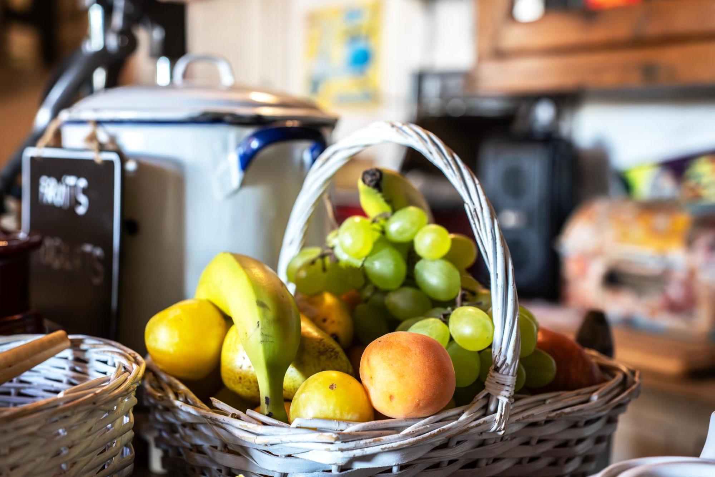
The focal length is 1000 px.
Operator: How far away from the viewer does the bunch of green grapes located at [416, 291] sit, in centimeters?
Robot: Around 71.0 centimeters
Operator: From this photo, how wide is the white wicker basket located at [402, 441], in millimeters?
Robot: Around 301 millimeters
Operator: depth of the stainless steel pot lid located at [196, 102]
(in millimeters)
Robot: Around 782 millimeters
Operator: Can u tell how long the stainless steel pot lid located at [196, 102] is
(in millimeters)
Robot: Around 216 millimeters
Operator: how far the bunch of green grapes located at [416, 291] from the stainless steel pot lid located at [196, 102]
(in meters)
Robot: Around 0.232 meters
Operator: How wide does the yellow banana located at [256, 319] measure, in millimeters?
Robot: Around 40 millimeters
